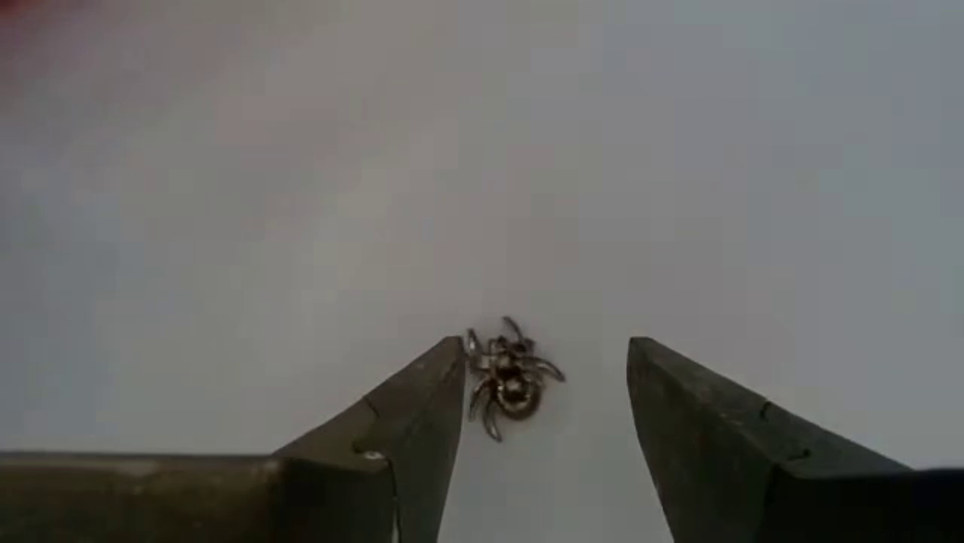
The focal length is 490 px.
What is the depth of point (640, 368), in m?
0.094
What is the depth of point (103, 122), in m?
0.146
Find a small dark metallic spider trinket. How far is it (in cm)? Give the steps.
Position in the image: (506, 364)
Opposite edges: (470, 402), (533, 339)
Size in pixels = √((533 − 470)² + (402 − 339)²) = 89 px
Actual size ≈ 2.5 cm
Distance from the camera = focal length × actual size / size in pixels = 490 × 2.5 / 89 = 13.8 cm
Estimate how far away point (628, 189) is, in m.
0.152
